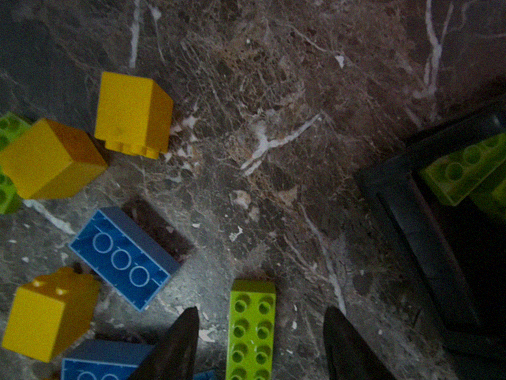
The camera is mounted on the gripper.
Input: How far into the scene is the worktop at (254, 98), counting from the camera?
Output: approx. 6.4 inches
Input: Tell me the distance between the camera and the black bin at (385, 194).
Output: approx. 4.8 inches
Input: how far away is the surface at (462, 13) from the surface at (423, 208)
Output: approx. 6.0 inches
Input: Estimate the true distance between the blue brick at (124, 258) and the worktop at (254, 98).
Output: approx. 5.6 inches
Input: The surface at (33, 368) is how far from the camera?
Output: approx. 6.6 inches
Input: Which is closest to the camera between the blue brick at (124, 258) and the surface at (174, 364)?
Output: the surface at (174, 364)
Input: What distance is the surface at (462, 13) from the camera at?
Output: approx. 6.1 inches
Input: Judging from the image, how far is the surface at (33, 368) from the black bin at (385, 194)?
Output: approx. 11.3 inches
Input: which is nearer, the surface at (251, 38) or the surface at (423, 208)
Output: the surface at (423, 208)
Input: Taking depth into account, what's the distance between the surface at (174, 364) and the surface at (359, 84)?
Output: approx. 7.4 inches
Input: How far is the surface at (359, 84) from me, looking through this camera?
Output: approx. 6.3 inches
